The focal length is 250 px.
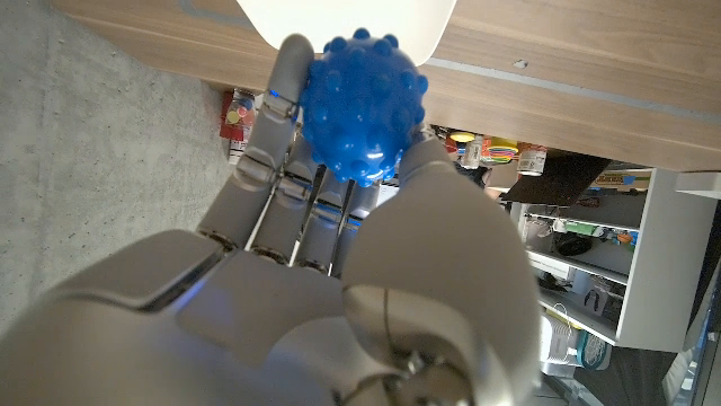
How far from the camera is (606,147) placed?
55.2cm

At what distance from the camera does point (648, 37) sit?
0.24 metres

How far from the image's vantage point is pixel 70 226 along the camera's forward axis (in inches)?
17.13

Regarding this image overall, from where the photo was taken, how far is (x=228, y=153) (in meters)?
1.00

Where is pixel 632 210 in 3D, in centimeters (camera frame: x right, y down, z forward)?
(186.5, 0.8, 168.2)

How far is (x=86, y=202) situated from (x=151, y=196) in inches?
6.32

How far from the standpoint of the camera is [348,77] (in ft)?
0.31

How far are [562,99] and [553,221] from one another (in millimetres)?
2164

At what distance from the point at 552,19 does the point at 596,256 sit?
237.9 centimetres

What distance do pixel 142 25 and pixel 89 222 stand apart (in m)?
0.34

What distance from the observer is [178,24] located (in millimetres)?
348

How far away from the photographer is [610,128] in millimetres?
448

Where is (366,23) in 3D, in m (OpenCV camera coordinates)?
(0.011, -0.172, 0.250)

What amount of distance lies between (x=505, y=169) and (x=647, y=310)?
1329 mm

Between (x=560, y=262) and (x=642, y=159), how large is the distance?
176.9 cm

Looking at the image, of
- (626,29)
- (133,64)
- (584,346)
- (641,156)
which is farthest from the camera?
(584,346)

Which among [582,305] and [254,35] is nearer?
[254,35]

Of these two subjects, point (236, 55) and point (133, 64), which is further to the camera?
point (133, 64)

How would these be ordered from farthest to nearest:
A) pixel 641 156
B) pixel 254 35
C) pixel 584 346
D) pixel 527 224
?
1. pixel 527 224
2. pixel 584 346
3. pixel 641 156
4. pixel 254 35

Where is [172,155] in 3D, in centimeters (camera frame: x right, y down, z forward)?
(-49.4, -13.5, 67.5)

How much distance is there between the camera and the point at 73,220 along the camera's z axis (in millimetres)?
439

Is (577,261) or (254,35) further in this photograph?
(577,261)

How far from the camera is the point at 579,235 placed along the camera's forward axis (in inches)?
77.50
